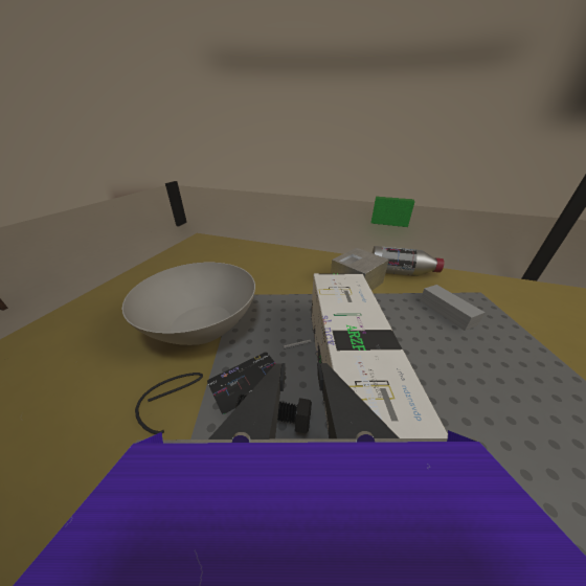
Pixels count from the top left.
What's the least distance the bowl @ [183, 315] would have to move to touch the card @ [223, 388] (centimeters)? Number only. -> 4.6
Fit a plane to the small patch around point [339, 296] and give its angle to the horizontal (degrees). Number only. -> 0
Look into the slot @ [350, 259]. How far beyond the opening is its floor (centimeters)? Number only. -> 0.5
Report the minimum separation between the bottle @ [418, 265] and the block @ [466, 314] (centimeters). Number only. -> 5.8
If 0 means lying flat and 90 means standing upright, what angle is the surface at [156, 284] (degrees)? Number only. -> 66
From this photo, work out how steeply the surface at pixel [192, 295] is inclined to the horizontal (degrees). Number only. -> 49
